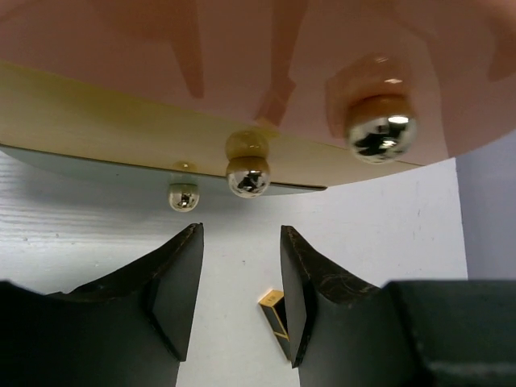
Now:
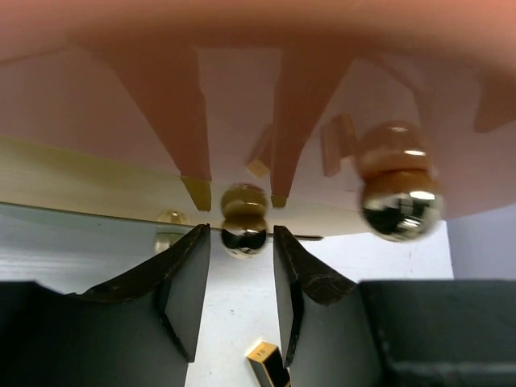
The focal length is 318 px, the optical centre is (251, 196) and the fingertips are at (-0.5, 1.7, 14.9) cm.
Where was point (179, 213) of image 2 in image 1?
[189, 164]
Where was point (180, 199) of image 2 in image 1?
[188, 149]
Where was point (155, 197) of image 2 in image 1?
[165, 147]
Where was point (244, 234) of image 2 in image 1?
[248, 175]
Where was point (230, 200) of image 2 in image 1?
[233, 144]
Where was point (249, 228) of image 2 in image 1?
[252, 169]
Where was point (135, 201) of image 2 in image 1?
[149, 146]
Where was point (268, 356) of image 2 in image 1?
[277, 301]
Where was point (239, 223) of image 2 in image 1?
[243, 164]
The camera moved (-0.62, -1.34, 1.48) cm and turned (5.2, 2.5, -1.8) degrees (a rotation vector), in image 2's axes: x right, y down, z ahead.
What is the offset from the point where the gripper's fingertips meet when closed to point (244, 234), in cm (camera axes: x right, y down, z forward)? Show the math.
Match in image 1: (248, 175)
Lens distortion: small
Without the rotation = (248, 175) rotated by (-5.2, -2.5, 1.8) degrees = (234, 204)
Disparity in y = 204 - 234 = -30 px
Pixels from centre = 204 - 196 = 8 px
Depth = (focal length * move down - pixels from centre * move ahead) / disparity = (318 * (-1.34) - 8 * 1.48) / (-30) = (-426.12 - 11.84) / (-30) = -437.96 / (-30) = 14.6 cm
Right of the camera = (x - centre x) * depth / focal length = (244 - 251) * 14.6 / 318 = -0.3 cm
Down from the camera = (y - centre y) * depth / focal length = (234 - 196) * 14.6 / 318 = 1.7 cm
Offset = (right, down, depth) - fingertips = (-0.3, 1.7, 14.6) - (-0.5, 1.7, 14.9) = (0.2, 0.0, -0.3) cm
Between the fingers? yes
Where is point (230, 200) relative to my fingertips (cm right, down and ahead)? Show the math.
Match in image 1: (233, 144)
Lens distortion: small
Without the rotation = (233, 144) rotated by (-5.2, -2.5, 1.8) degrees = (220, 172)
Disparity in y = 172 - 200 = -28 px
Pixels from centre = 172 - 196 = -24 px
Depth = (focal length * move down - pixels from centre * move ahead) / disparity = (318 * (-1.34) - (-24) * 1.48) / (-28) = (-426.12 - (-35.52)) / (-28) = -390.6 / (-28) = 14.0 cm
Right of the camera = (x - centre x) * depth / focal length = (230 - 251) * 14.0 / 318 = -0.9 cm
Down from the camera = (y - centre y) * depth / focal length = (200 - 196) * 14.0 / 318 = 0.2 cm
Offset = (right, down, depth) - fingertips = (-0.9, 0.2, 14.0) - (-0.5, 1.7, 14.9) = (-0.4, -1.5, -0.9) cm
Between the fingers? maybe
